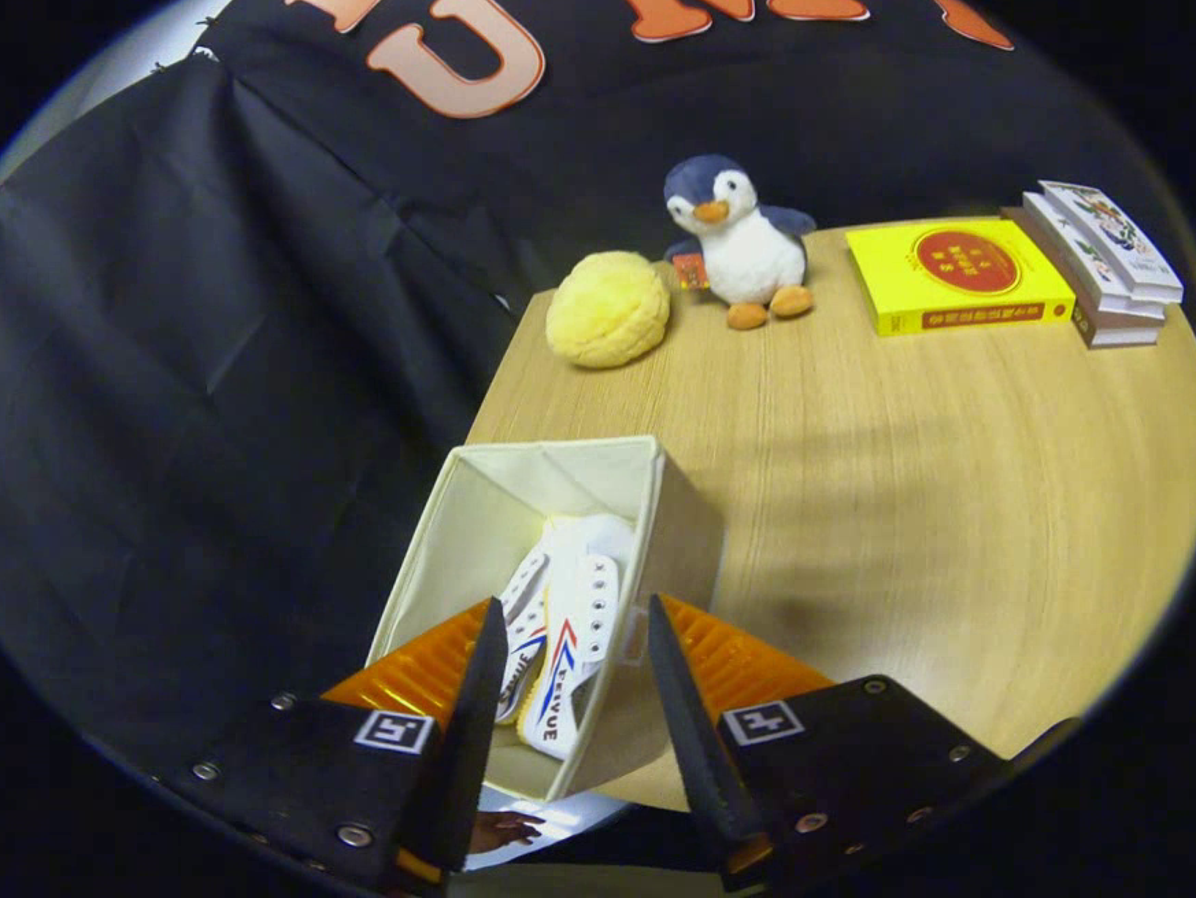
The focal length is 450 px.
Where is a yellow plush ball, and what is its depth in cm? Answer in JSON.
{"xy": [608, 309], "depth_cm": 50.4}
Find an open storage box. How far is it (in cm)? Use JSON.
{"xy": [684, 528], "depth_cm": 27.7}
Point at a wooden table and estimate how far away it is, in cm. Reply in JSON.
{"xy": [910, 487], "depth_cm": 29.2}
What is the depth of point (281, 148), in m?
0.66
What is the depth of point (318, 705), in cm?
6.6
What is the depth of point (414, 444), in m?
0.99
